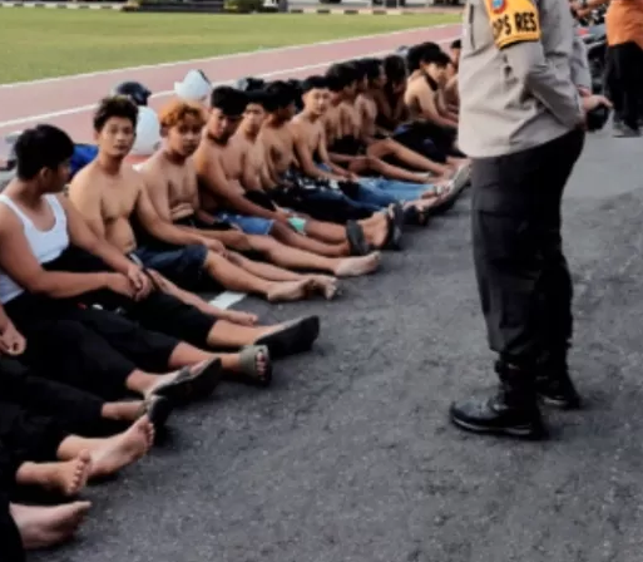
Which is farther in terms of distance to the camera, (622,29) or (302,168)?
(622,29)

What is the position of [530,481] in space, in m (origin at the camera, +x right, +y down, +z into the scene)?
(0.68, 0.64, 4.12)

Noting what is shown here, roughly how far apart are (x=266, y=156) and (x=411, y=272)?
138 cm

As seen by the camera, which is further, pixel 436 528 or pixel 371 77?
pixel 371 77

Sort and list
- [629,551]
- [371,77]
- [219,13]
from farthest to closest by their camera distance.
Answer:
[219,13]
[371,77]
[629,551]

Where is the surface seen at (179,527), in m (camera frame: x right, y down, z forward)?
(-0.41, 0.72, 3.78)

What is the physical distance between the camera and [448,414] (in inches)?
187

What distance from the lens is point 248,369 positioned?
5029mm

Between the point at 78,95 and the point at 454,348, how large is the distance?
33.3 ft

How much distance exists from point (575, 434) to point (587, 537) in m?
0.90

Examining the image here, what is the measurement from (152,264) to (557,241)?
2.26 m

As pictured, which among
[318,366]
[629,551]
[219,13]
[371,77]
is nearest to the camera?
[629,551]

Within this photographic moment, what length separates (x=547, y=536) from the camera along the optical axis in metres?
3.69

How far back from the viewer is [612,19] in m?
12.2

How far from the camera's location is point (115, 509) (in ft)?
12.9

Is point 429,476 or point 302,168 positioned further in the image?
point 302,168

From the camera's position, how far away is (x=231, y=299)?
641 cm

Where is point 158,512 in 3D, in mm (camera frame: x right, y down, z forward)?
(-490, 696, 3898)

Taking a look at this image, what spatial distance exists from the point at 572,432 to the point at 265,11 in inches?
1688

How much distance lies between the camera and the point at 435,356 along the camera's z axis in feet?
18.1

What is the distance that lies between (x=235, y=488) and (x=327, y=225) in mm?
3759

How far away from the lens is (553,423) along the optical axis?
15.4ft

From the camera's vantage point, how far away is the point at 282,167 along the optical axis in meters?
8.16
